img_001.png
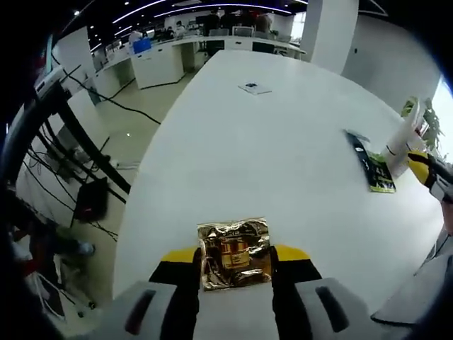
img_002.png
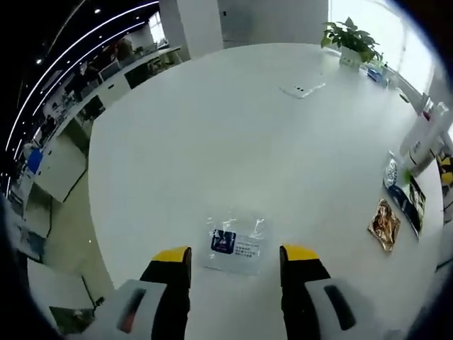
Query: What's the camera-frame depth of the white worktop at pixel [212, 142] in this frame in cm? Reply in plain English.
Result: The white worktop at pixel [212, 142] is at a depth of 20.8 cm.
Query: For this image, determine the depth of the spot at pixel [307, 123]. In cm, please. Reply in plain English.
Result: Measured from the camera, the spot at pixel [307, 123] is 21.3 cm away.
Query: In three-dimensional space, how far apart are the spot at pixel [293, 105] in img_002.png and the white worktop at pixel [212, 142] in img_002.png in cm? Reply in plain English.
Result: The vector from the spot at pixel [293, 105] in img_002.png to the white worktop at pixel [212, 142] in img_002.png has a length of 17.0 cm.
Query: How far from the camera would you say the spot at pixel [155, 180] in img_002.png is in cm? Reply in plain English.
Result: Along the camera's viewing axis, the spot at pixel [155, 180] in img_002.png is 18.5 cm out.
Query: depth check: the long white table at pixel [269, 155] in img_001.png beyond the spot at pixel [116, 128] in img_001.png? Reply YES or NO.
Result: NO.
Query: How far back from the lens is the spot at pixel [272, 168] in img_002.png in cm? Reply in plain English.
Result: The spot at pixel [272, 168] in img_002.png has a depth from the camera of 17.6 cm.
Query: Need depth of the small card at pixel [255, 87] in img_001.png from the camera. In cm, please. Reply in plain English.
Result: The distance between the lens and the small card at pixel [255, 87] in img_001.png is 31.8 cm.
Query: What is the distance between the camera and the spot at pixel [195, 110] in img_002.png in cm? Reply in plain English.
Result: The image puts the spot at pixel [195, 110] in img_002.png at a depth of 25.7 cm.
